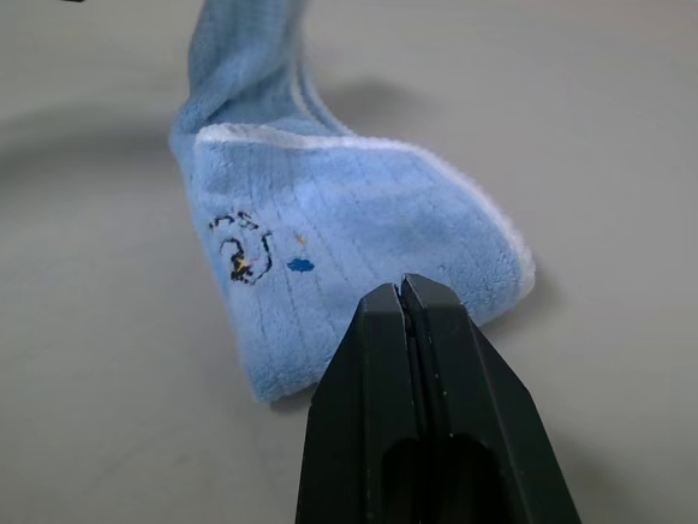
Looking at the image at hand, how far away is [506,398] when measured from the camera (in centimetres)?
6.4

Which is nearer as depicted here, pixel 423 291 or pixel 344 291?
pixel 423 291

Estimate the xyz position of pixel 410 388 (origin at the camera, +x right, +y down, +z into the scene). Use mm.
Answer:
(8, 17, 63)

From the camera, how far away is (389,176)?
0.218 metres

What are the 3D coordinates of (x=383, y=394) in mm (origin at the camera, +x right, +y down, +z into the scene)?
(5, 18, 62)

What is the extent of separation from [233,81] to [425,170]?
0.398 feet

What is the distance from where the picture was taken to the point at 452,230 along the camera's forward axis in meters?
0.181

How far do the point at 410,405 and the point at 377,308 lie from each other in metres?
0.021

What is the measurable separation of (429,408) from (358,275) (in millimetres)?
103

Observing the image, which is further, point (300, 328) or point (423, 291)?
point (300, 328)

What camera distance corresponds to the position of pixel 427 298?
8.0cm

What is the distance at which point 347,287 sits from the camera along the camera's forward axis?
0.529 ft

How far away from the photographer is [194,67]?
0.868 feet

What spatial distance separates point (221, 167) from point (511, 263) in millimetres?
132

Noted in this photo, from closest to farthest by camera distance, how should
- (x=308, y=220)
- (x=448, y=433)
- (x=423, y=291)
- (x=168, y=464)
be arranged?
1. (x=448, y=433)
2. (x=423, y=291)
3. (x=168, y=464)
4. (x=308, y=220)

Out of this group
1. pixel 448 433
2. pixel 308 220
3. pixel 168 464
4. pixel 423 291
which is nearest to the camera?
pixel 448 433

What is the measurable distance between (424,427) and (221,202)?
0.170 metres

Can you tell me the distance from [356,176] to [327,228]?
40 millimetres

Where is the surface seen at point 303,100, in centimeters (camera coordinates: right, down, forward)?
(-2.7, -9.8, 28.8)

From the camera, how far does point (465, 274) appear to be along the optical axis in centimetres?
16.5

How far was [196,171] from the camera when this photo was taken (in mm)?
220

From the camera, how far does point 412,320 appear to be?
0.078 meters

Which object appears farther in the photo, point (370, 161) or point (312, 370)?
point (370, 161)
